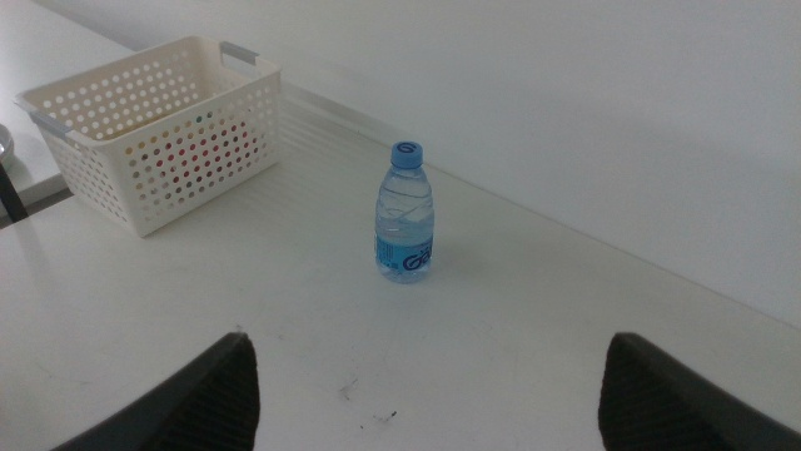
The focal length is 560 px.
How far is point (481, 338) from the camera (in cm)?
59.2
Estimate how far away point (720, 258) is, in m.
0.632
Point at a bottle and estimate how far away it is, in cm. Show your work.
Location: (404, 204)
Edge pixels: (376, 212), (433, 212)
Size in the image = 433 − 376 = 57 px
Actual size ≈ 6.1 cm
Depth = focal length × actual size / size in the image = 560 × 6.1 / 57 = 59.9 cm
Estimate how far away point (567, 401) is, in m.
0.540
